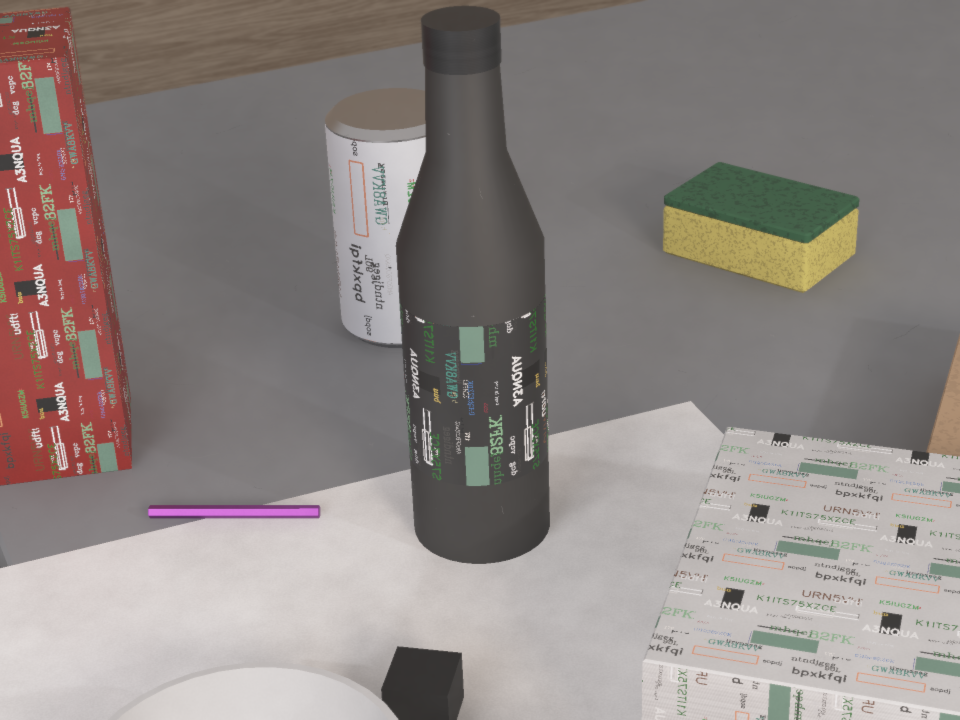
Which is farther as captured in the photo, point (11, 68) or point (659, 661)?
point (11, 68)

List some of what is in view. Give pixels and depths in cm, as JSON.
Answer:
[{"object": "sponge", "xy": [760, 226], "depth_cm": 94.7}]

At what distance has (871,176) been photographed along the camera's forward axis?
3.552ft

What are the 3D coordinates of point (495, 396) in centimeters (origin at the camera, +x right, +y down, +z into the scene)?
(0.6, 1.5, 70.5)

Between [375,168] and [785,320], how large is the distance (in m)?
0.235

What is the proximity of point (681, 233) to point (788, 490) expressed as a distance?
330 mm

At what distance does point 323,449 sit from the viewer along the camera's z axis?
0.829m

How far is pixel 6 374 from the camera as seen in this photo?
0.784m

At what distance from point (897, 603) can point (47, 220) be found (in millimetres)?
390

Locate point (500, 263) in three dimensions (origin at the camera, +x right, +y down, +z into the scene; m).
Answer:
(0.008, -0.038, 0.678)

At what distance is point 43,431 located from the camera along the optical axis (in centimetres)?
80.1

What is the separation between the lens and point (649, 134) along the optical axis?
3.789 feet

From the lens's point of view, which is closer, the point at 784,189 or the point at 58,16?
the point at 58,16

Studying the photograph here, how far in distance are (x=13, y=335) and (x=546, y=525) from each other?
0.251m

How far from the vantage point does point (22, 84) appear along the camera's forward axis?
0.722 metres

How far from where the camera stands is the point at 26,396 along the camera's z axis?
2.595 ft

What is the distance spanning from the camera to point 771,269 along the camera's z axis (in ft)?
3.132

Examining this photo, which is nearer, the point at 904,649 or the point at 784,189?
the point at 904,649
